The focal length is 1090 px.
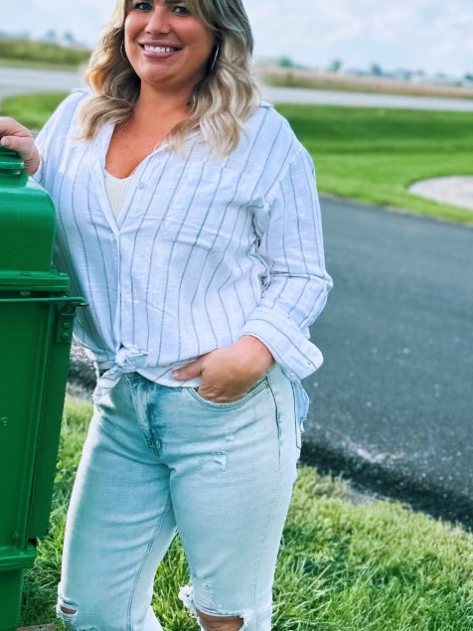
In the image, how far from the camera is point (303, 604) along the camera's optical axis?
3119 mm

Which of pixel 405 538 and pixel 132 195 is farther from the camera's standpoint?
pixel 405 538

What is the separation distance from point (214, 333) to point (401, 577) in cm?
169

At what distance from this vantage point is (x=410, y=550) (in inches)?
142

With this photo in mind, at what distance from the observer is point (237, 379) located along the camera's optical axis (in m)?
1.96

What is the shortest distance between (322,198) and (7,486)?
11.4 metres

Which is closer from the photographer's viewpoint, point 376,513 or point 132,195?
point 132,195

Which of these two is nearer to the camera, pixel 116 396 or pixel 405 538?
pixel 116 396

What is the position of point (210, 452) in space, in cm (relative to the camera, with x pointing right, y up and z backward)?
(-5, -25, -204)

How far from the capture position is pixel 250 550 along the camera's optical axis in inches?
83.2

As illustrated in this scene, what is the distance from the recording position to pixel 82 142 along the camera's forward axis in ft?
6.75

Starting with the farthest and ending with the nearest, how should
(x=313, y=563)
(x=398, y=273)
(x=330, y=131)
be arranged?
(x=330, y=131), (x=398, y=273), (x=313, y=563)

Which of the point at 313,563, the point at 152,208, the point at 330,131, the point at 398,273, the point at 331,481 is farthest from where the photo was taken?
the point at 330,131

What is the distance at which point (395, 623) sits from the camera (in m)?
3.10

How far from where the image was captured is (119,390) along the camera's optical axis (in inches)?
83.2

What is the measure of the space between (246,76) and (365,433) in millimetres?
3217

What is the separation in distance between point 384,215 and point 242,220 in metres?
10.3

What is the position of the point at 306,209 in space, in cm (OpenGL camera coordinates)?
(13, 20, -204)

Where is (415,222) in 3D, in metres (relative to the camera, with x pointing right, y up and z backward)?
(1.94, 1.03, -11.98)

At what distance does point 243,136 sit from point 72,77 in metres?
33.5

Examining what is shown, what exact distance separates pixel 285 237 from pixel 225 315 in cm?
18

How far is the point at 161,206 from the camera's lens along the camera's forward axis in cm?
194

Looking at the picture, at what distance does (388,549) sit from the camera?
11.7ft
